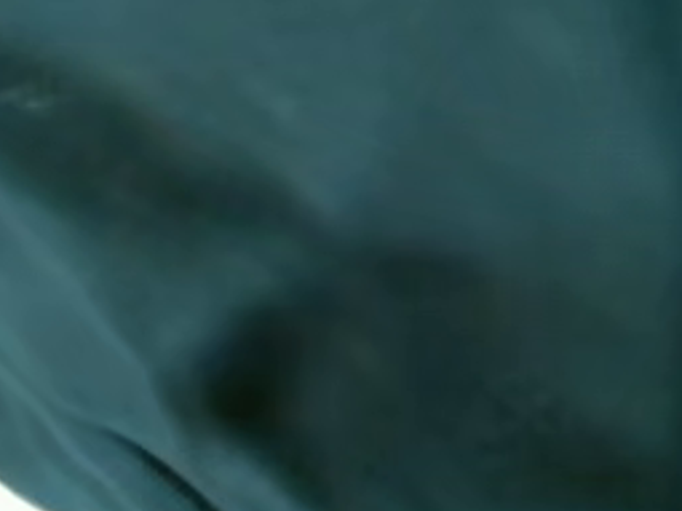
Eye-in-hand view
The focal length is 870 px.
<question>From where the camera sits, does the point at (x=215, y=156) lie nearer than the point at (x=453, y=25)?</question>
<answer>No.</answer>
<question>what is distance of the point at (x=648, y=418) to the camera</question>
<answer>9.6 centimetres.</answer>
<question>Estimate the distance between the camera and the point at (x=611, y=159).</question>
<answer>8.4 centimetres.</answer>
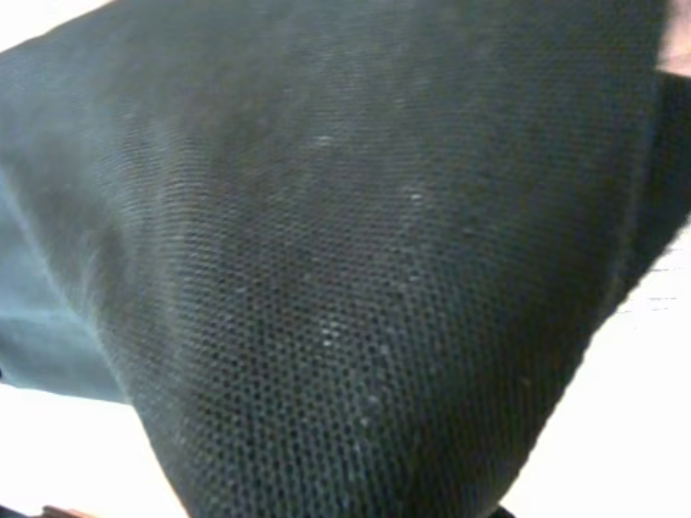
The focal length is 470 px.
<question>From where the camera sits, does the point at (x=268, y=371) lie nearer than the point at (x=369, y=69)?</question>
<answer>Yes.</answer>
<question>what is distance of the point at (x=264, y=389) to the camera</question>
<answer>6.2 centimetres.</answer>
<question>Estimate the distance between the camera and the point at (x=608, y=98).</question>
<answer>7.8 centimetres.</answer>
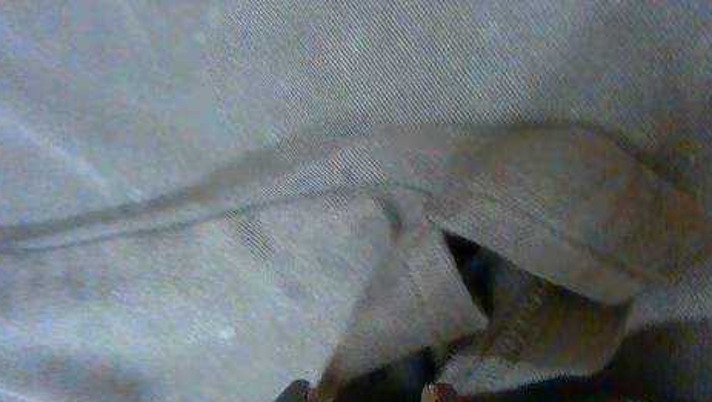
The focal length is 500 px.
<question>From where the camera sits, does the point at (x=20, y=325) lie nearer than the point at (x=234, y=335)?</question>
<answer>No.</answer>
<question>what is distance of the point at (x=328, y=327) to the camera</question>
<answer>14.2 centimetres.</answer>
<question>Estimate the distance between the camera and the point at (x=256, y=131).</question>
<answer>14.7 centimetres.</answer>
